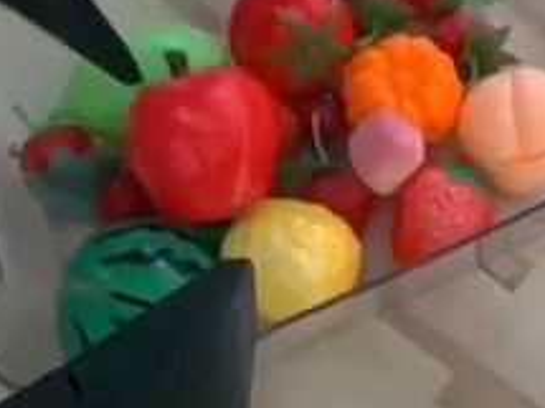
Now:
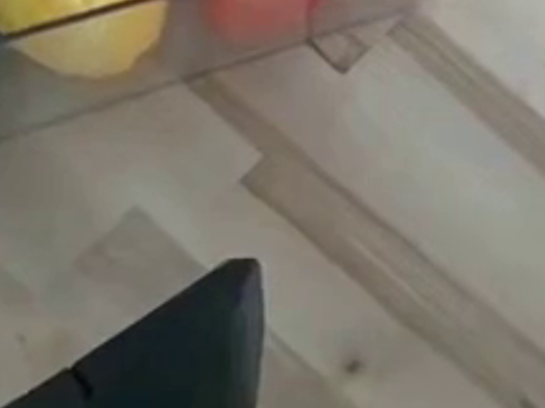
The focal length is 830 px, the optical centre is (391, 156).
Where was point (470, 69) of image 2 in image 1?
out of view
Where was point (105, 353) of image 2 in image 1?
on the gripper
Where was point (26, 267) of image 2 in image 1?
out of view
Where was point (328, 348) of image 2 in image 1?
out of view
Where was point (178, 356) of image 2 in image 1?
on the gripper
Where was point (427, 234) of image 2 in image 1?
out of view
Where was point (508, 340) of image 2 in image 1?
out of view
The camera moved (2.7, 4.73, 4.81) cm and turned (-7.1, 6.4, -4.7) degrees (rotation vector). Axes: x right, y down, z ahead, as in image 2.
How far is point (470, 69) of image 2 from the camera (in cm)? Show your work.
Match in image 1: out of view, so can't triangulate
Estimated depth ≈ 32.7 cm
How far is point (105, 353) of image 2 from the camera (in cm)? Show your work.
Match in image 1: it moves with the camera, so can't triangulate
Estimated depth ≈ 7.7 cm
